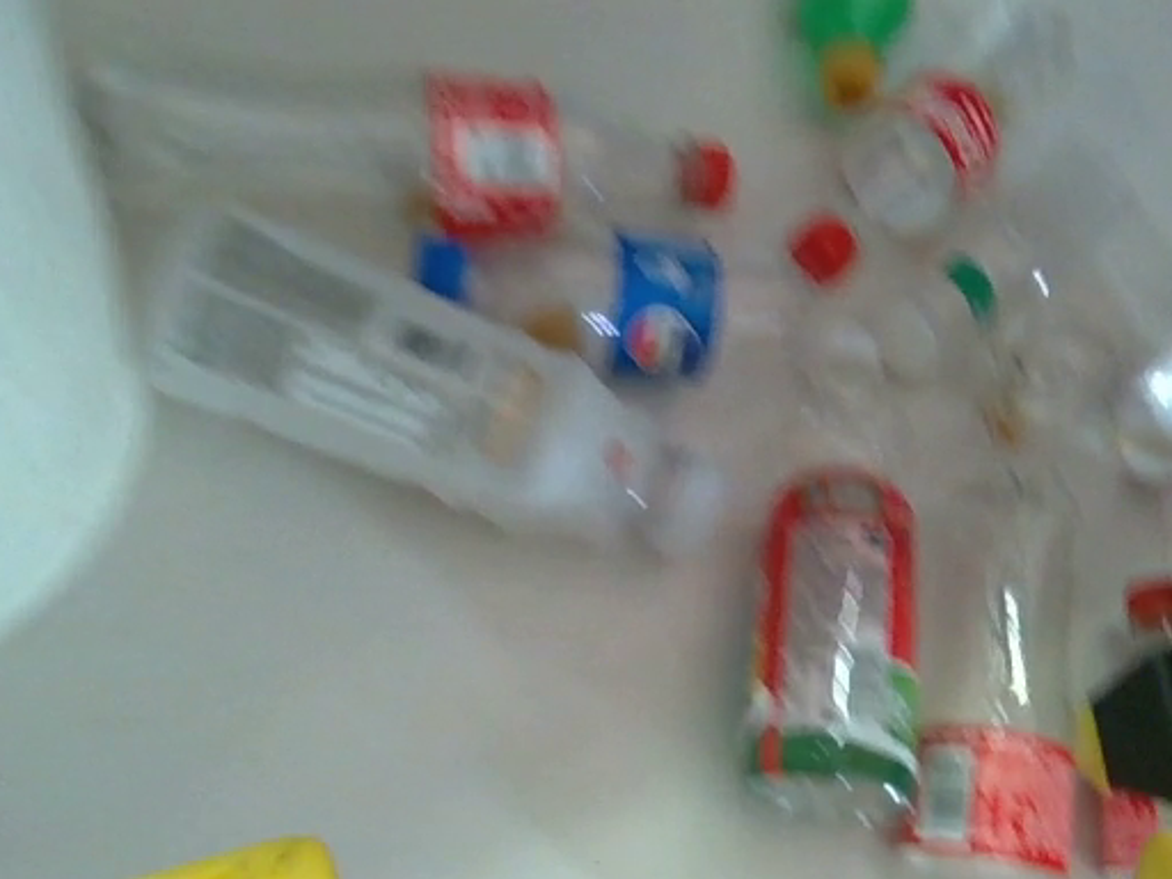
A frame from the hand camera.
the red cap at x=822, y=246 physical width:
2.8 centimetres.
